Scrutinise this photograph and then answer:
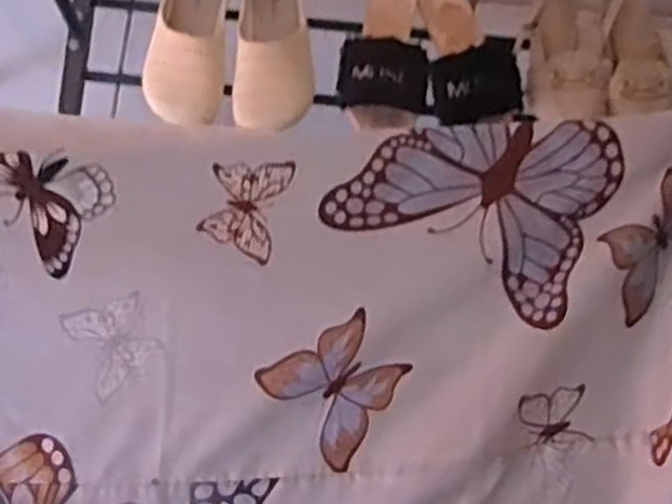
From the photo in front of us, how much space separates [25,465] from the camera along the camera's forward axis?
0.560 metres

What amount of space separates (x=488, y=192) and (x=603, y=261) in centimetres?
9.2

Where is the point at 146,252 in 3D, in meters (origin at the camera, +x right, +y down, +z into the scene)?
(-0.130, 0.001, 0.578)

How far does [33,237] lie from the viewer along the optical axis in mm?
573

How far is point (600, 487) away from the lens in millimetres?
566

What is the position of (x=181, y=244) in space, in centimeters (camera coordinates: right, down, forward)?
(-10.6, -0.4, 57.9)

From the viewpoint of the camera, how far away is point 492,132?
1.958 ft

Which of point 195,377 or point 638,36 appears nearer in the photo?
point 195,377

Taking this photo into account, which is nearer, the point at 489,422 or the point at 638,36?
the point at 489,422

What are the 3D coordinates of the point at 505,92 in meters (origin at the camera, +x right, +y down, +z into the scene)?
(0.206, -0.190, 1.072)

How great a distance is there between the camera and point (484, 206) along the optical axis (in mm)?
596

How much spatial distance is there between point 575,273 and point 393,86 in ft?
1.860

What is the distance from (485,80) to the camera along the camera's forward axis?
1077 millimetres

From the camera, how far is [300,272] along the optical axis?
0.587 metres

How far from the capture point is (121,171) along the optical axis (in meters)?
0.575

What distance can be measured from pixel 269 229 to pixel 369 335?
101mm

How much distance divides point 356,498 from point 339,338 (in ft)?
0.361

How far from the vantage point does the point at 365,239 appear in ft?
1.940

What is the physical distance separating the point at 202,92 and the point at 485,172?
1.986ft

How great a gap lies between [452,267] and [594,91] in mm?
619

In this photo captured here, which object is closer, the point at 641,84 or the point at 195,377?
the point at 195,377
